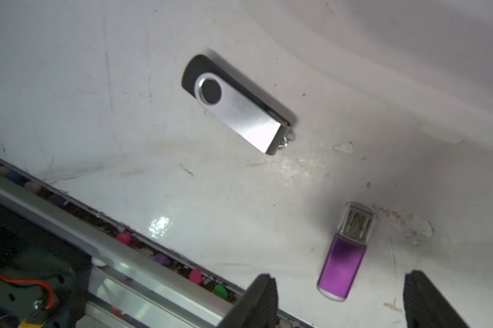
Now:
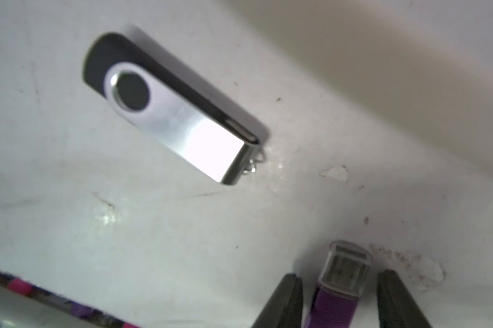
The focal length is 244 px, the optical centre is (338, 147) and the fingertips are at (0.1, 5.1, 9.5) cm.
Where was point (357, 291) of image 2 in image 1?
[364, 240]
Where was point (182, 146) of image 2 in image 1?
[239, 127]
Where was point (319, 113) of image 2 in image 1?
[332, 103]
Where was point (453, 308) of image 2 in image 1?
[442, 260]
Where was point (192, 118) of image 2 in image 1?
[247, 108]
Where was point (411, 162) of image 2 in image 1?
[402, 138]
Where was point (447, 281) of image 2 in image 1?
[436, 237]
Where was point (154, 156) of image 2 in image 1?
[220, 136]
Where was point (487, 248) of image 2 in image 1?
[467, 209]
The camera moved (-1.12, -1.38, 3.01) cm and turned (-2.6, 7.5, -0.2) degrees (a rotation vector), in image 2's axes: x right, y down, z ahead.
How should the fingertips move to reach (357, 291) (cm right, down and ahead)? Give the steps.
Match in image 1: (364, 240)
Lens distortion: small
Without the rotation = (364, 240) rotated by (2.6, -7.5, 0.2) degrees = (331, 227)
Shift in y = 227 − 291 = -64 px
Pixels from centre = 227 − 147 = 80 px
Depth = (focal length × move down − pixels from centre × move ahead) ÷ shift = (244 × (-1.38) − 80 × 3.01) ÷ (-64) = (-336.72 − 240.8) ÷ (-64) = -577.52 ÷ (-64) = 9.0 cm
Right of the camera ≈ 0.7 cm
Down from the camera ≈ 5.0 cm
From the fingertips = (right, down, depth) − fingertips = (0.7, 5.0, 9.0) − (0.1, 5.1, 9.5) = (0.6, -0.1, -0.5) cm
Is that point where the fingertips would close? yes
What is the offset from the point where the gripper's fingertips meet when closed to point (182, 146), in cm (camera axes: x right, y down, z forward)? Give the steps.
Match in image 1: (239, 127)
Lens distortion: small
Without the rotation = (239, 127) rotated by (2.6, -7.5, 0.2) degrees = (199, 114)
Shift in y = 114 − 146 = -32 px
Pixels from centre = 114 − 147 = -33 px
Depth = (focal length × move down − pixels from centre × move ahead) ÷ shift = (244 × (-1.38) − (-33) × 3.01) ÷ (-32) = (-336.72 − (-99.33)) ÷ (-32) = -237.39 ÷ (-32) = 7.4 cm
Right of the camera = (x − centre x) × depth ÷ focal length = (182 − 338) × 7.4 ÷ 244 = -4.7 cm
Down from the camera = (y − centre y) × depth ÷ focal length = (146 − 147) × 7.4 ÷ 244 = 0.0 cm
From the fingertips = (right, down, depth) − fingertips = (-4.7, 0.0, 7.4) − (0.1, 5.1, 9.5) = (-4.8, -5.1, -2.1) cm
Is that point where the fingertips would close? no
